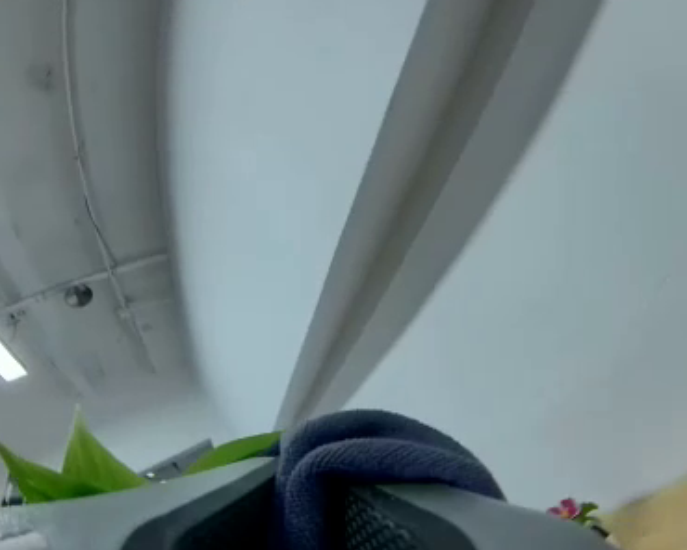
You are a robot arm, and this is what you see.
Next: the cloth at column 353, row 458 or point column 498, row 173, which is closer to the camera?
the cloth at column 353, row 458

Distance between point column 498, row 407 and the cloth at column 353, row 458 please
22.7 inches

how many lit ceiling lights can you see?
there's one lit light, over at the left edge.

Estimate depth: point column 544, row 294.
16.3 inches

Where along the depth axis is point column 73, row 294, counting from the camera?
53.5 inches

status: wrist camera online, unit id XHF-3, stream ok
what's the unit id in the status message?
the unit id is XHF-3.

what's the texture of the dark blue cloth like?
it has a fine, ribbed woven texture.

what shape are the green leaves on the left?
they're long and taper to a point.

